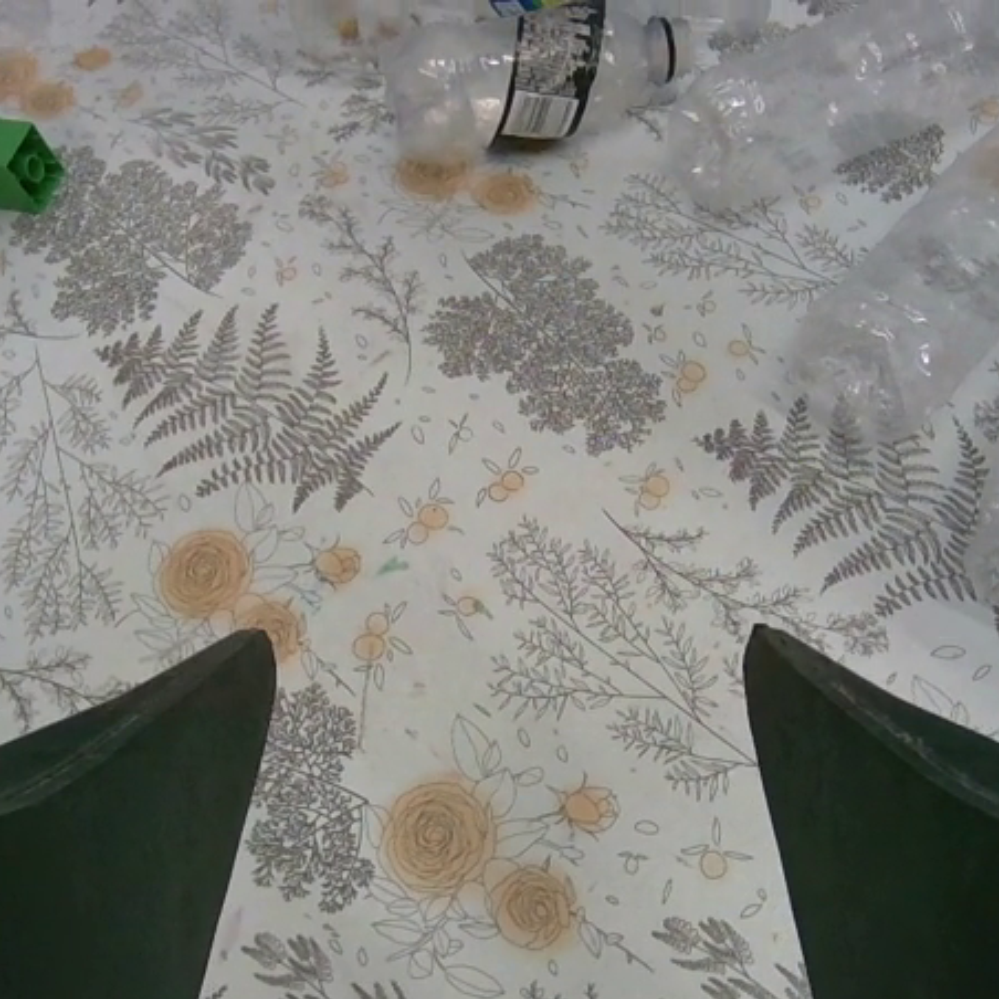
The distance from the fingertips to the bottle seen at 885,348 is 24.1 cm.
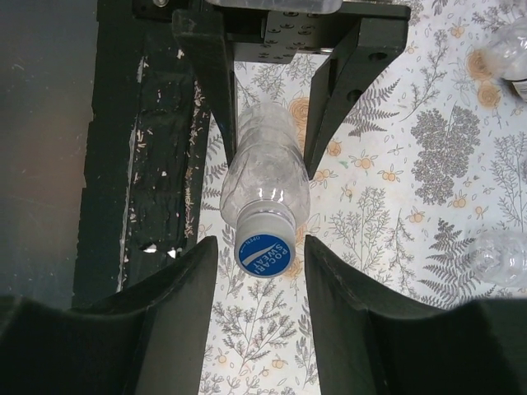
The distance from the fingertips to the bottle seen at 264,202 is 2.8 cm.
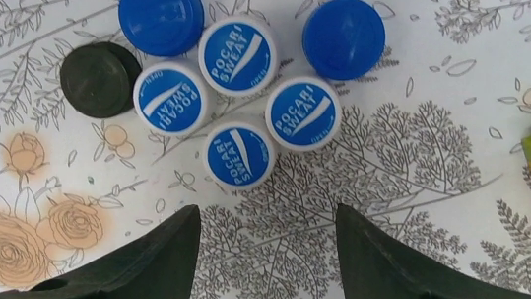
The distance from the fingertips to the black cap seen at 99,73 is 8.5 cm.
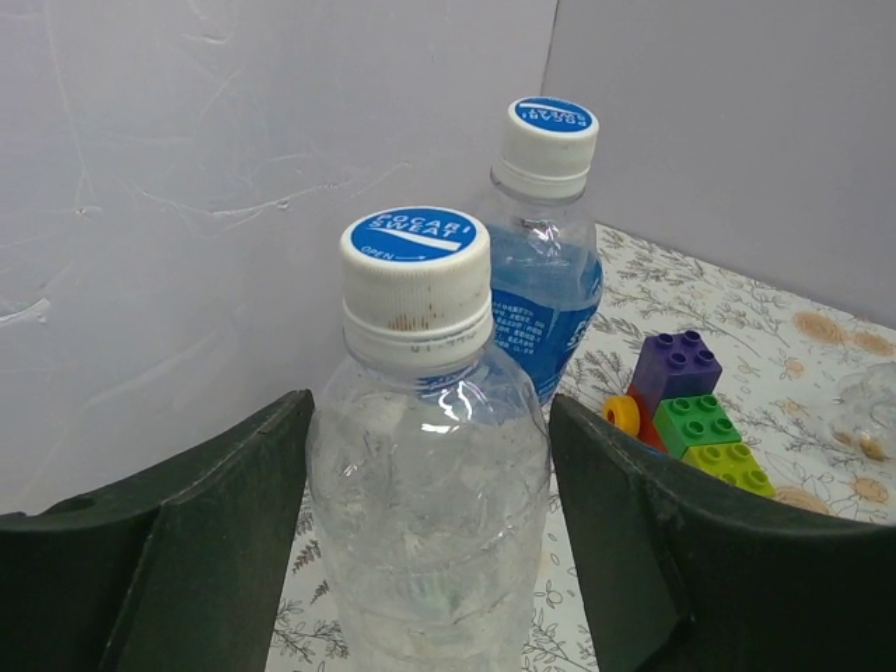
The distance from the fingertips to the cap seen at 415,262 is 5.6 cm.
